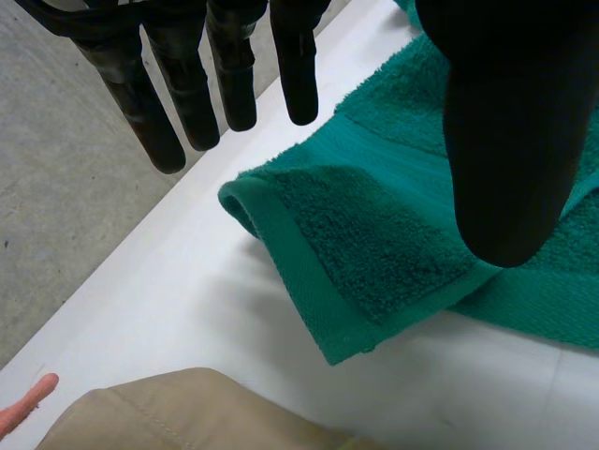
Query: Which is closer to where the photo was taken from, point <70, 373> or point <10, 232>? Tell me briefly.
Result: Point <70, 373> sits closer.
Query: Does the gap between the lens and point <257, 40> exceed 0.45 meters?
Result: Yes
Query: Depth comparison between point <122, 215> and point <124, 326>: which is farther? Tell me briefly.
Result: Point <122, 215> is more distant.
Query: Is the camera more than 1 meter away from point <154, 78>?
Result: No
Query: the depth at point <173, 295>? In m, please. Tell me briefly.
Result: 0.291 meters or so.
